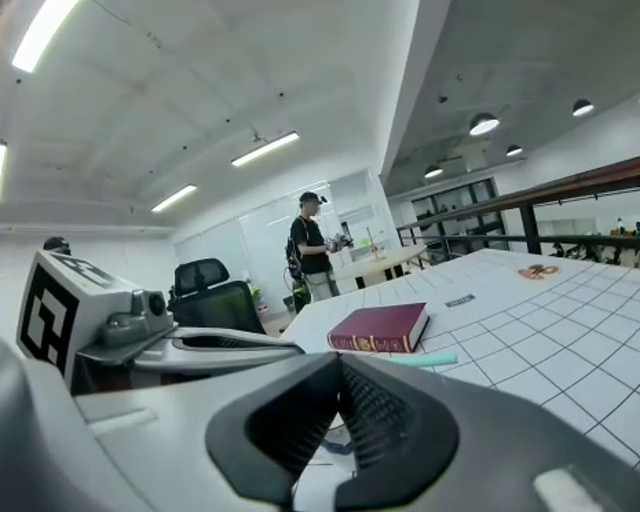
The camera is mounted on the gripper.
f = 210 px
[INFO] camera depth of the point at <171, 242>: 5.03 m
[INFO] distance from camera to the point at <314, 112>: 3.41 m
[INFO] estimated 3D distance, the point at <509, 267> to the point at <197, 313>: 1.48 m
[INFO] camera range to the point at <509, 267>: 0.54 m
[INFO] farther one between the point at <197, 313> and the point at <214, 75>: The point at <214, 75>
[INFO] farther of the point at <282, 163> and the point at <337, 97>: The point at <282, 163>
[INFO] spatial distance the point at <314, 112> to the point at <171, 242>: 4.78 m
